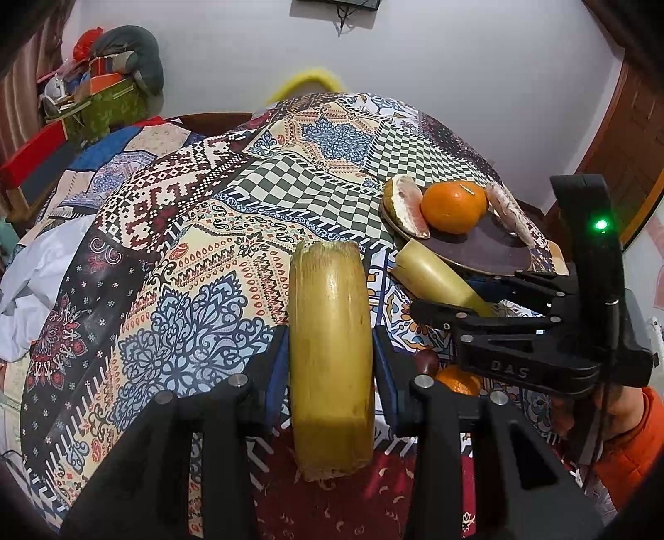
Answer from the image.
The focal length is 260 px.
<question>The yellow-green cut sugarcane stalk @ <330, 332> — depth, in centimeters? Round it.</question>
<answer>10 cm</answer>
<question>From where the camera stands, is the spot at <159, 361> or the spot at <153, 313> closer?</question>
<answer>the spot at <159, 361></answer>
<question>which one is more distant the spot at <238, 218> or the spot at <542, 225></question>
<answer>the spot at <542, 225></answer>
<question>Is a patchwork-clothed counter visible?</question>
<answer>yes</answer>
